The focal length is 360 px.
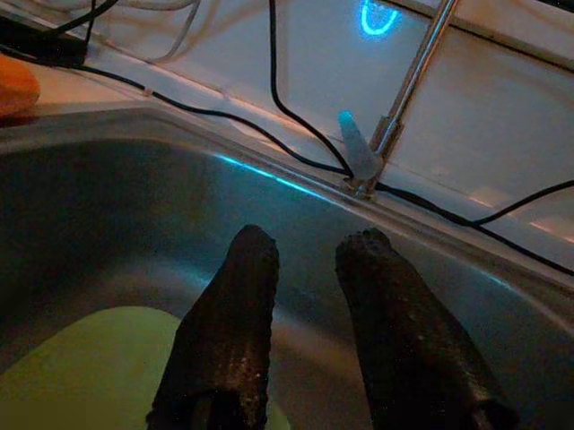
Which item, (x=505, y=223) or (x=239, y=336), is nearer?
(x=239, y=336)

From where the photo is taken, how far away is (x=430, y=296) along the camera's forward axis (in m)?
0.07

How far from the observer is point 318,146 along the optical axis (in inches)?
17.22

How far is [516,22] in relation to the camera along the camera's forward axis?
0.34m

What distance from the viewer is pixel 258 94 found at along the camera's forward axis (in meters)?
0.45

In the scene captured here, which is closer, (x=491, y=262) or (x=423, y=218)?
(x=491, y=262)

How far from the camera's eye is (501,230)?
425 mm

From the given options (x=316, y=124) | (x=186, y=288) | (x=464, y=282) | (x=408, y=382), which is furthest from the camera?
(x=316, y=124)

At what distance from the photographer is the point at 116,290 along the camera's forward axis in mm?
360

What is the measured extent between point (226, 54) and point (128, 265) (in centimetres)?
27.6

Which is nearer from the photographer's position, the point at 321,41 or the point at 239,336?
the point at 239,336

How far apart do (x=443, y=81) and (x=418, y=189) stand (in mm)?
126

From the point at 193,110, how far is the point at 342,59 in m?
0.20

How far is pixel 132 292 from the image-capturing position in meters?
0.37

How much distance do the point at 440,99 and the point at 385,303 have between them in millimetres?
395

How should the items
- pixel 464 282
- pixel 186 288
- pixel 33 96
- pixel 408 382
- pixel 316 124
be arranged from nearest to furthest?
pixel 408 382
pixel 33 96
pixel 464 282
pixel 186 288
pixel 316 124

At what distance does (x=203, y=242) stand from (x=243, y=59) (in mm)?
229

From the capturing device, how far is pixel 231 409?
0.06 meters

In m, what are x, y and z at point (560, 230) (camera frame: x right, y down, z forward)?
(0.326, 0.024, 0.419)

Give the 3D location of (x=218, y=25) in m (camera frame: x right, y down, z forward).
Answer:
(-0.081, -0.224, 0.431)

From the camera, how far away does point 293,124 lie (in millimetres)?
441

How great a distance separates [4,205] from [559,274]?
52.9 centimetres

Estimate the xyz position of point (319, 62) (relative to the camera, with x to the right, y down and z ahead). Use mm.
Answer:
(40, -172, 413)
